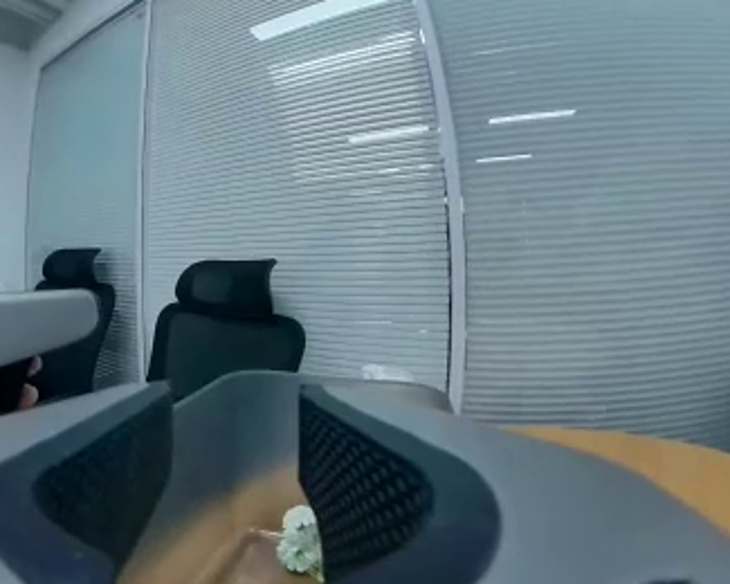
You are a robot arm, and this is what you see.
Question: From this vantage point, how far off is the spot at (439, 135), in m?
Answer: 0.853

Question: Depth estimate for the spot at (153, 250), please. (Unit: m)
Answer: 1.073

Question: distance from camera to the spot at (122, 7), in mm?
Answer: 951

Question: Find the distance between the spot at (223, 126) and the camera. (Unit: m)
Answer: 0.958

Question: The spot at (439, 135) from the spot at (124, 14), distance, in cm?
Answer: 156.6

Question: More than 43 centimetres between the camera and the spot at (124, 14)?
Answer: yes

